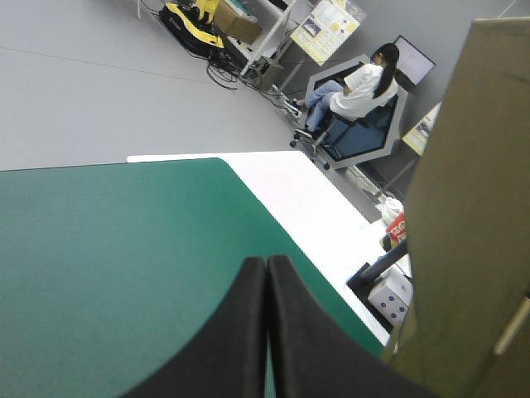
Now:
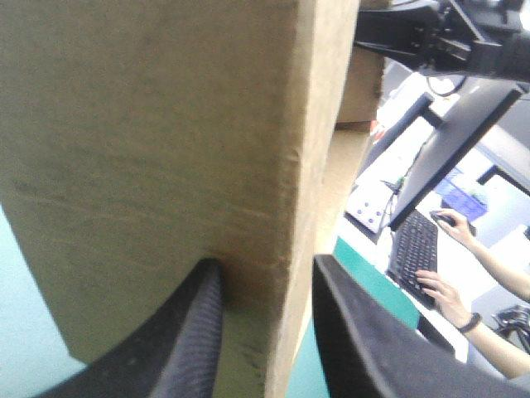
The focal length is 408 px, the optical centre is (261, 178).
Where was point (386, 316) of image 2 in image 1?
on the gripper
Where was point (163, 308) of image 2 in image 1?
on the gripper
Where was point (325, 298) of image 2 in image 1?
on the gripper
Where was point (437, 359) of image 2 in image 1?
on the gripper
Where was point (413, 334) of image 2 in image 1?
on the gripper
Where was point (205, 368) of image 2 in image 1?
on the gripper
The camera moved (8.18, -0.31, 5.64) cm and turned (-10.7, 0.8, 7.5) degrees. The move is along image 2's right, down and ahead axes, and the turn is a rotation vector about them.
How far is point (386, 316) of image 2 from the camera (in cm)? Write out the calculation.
In image 1: it moves with the camera, so can't triangulate
Depth: about 8.3 cm
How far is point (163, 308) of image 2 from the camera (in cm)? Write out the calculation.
In image 1: it moves with the camera, so can't triangulate
Depth: about 8.9 cm
